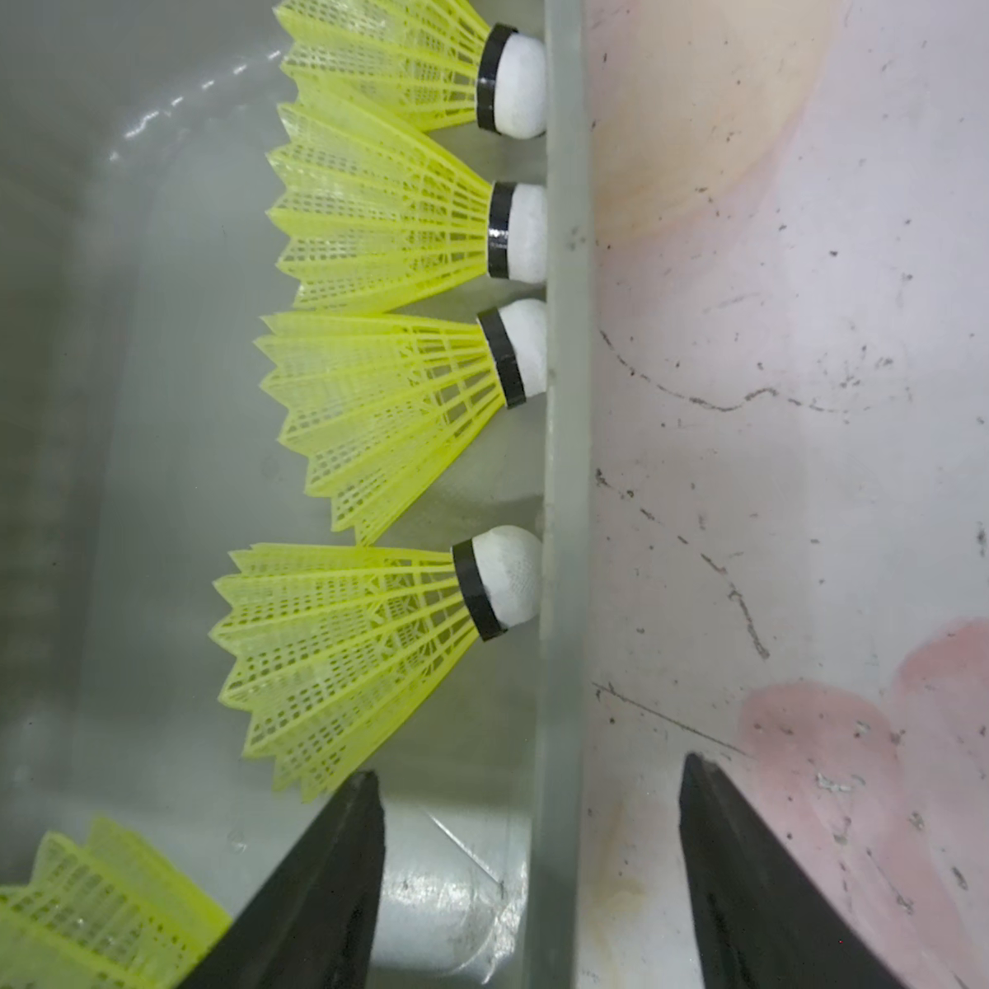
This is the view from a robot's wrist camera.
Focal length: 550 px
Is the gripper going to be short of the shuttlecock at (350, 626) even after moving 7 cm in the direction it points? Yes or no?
No.
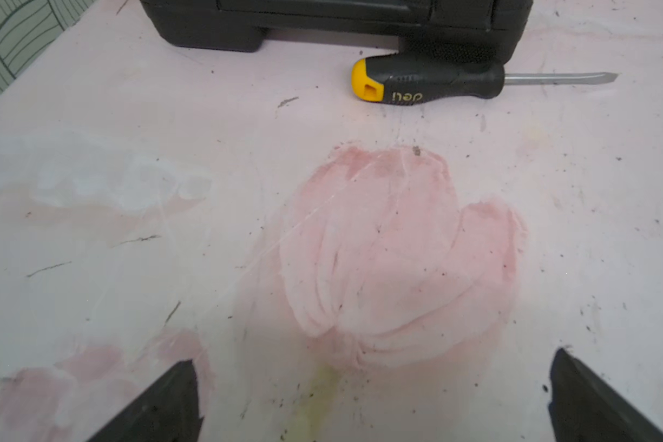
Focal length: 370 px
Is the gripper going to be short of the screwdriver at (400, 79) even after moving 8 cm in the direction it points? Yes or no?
Yes.
